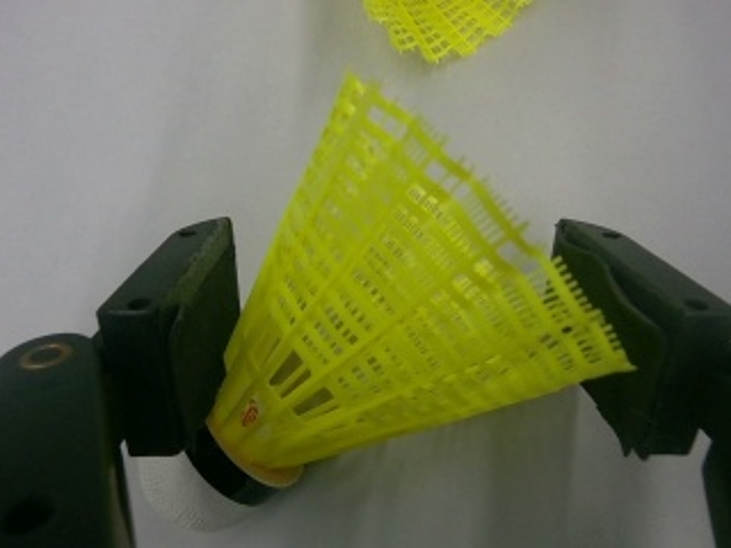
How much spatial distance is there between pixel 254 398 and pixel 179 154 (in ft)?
0.258

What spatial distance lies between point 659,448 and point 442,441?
0.146 ft

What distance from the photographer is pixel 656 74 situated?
0.399 ft

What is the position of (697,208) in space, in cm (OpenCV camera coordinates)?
(7.5, -1.5, 11.1)

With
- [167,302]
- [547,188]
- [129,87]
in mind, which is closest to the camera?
[167,302]

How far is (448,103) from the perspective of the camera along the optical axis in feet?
0.410

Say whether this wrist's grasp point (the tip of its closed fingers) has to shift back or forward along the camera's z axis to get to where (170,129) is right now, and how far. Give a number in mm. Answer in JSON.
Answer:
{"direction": "forward", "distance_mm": 20}

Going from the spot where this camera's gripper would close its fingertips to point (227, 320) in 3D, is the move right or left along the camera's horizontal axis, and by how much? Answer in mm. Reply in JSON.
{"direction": "left", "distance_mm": 33}

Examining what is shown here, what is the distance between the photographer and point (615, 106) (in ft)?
0.394

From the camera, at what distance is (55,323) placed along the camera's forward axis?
12.0 centimetres

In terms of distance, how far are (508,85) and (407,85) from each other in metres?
0.025

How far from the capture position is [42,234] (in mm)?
127

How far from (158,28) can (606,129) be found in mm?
124

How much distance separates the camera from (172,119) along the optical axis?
132 millimetres

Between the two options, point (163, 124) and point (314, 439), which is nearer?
point (314, 439)

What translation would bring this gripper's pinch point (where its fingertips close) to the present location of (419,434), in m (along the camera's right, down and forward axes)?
(0.002, 0.032, -0.007)

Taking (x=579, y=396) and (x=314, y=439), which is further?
(x=579, y=396)

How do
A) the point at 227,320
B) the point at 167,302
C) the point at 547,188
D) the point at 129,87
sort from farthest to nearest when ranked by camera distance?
the point at 129,87
the point at 547,188
the point at 227,320
the point at 167,302

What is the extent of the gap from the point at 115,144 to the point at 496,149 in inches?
3.93

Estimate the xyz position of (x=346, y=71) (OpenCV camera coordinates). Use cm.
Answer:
(-0.5, -5.3, 13.0)

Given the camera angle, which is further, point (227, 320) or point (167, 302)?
point (227, 320)

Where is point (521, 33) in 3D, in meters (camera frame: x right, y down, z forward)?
(0.041, -0.062, 0.128)

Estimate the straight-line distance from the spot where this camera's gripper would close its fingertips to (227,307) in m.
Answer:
0.042

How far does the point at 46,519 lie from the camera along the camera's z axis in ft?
0.137

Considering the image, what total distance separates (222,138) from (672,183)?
11.0 centimetres

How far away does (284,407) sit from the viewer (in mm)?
77

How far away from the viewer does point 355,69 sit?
131mm
